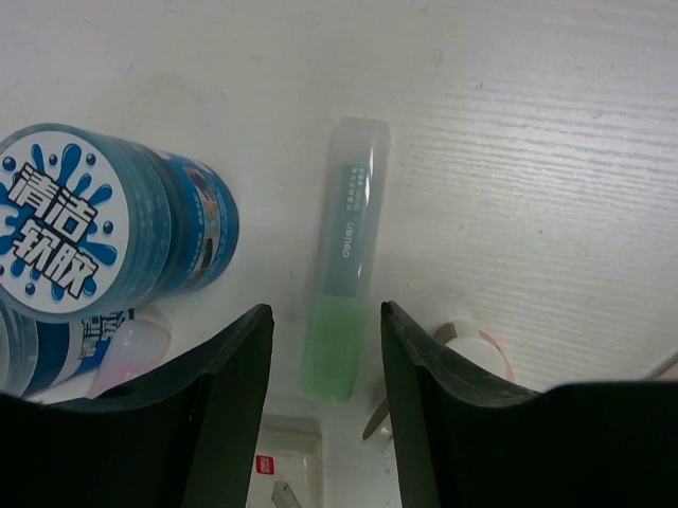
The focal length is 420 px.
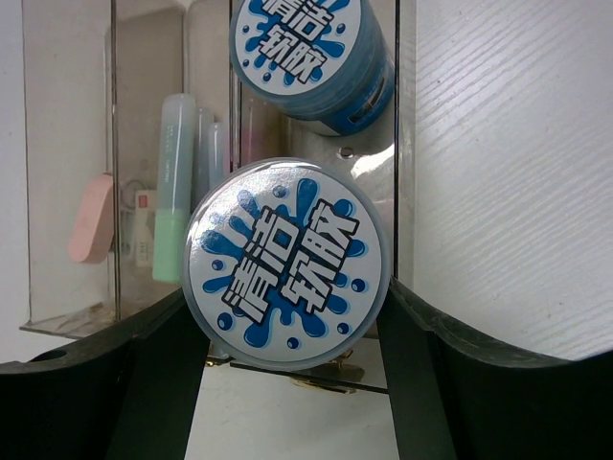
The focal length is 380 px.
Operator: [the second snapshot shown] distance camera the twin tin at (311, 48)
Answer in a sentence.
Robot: The distance between the camera and the twin tin at (311, 48) comes out to 15.7 cm.
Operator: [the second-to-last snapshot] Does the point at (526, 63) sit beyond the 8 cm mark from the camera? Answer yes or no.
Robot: Yes.
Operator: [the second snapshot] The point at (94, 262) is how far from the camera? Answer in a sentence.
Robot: Seen from the camera, the point at (94, 262) lies at a depth of 25.6 cm.
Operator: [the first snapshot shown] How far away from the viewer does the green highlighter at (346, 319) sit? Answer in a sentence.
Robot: The camera is separated from the green highlighter at (346, 319) by 17.2 cm.
